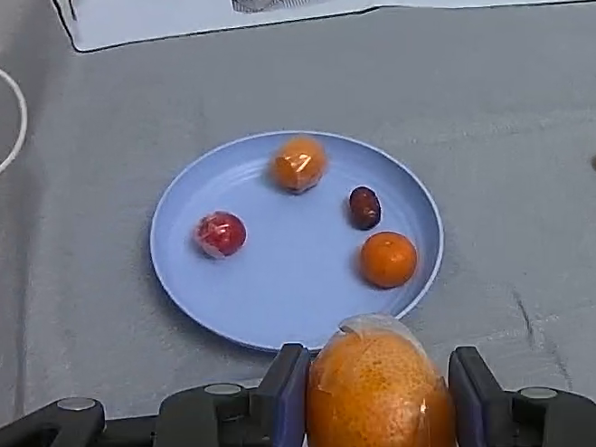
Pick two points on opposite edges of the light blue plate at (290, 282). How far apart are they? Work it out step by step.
Real span ≈ 19.7 cm
Opposite edges: (150, 241), (441, 241)
Span in pixels = 441 − 150 = 291 px
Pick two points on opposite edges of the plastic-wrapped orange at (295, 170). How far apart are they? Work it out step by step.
Real span ≈ 4.3 cm
Opposite edges: (284, 188), (315, 138)
Span in pixels = √((315 − 284)² + (188 − 138)²) = 59 px
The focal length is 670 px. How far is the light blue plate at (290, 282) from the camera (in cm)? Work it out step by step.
Distance from the camera = focal length × real span / span in pixels = 670 × 19.7 / 291 = 45.4 cm
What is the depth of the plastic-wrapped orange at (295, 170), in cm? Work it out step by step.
Distance from the camera = focal length × real span / span in pixels = 670 × 4.3 / 59 = 48.8 cm
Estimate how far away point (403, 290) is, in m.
0.435
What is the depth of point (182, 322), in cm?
41.1
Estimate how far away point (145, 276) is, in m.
0.435
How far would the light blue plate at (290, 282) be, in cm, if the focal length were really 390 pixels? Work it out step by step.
Distance from the camera = focal length × real span / span in pixels = 390 × 19.7 / 291 = 26.4 cm
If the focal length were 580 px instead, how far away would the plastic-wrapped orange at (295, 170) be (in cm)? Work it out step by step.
Distance from the camera = focal length × real span / span in pixels = 580 × 4.3 / 59 = 42.3 cm
